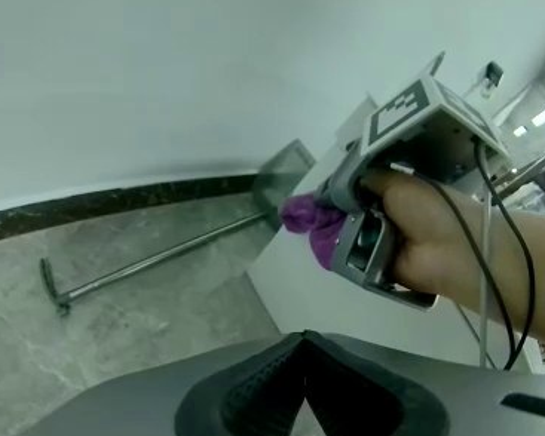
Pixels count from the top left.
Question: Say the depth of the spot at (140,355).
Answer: The depth is 15.2 inches.

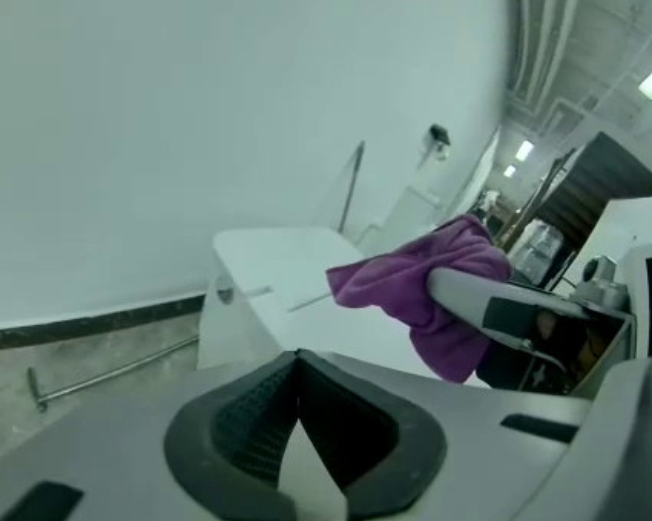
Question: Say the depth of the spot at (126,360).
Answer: The depth is 20.7 inches.

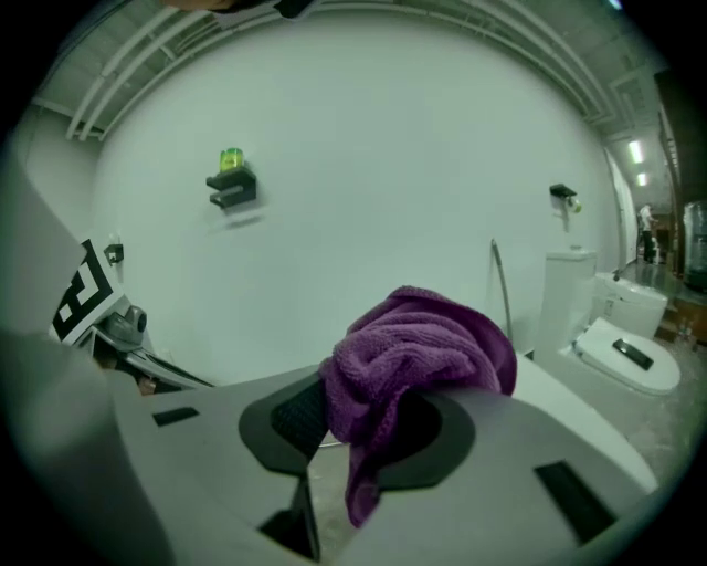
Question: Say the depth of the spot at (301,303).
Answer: The depth is 24.0 inches.

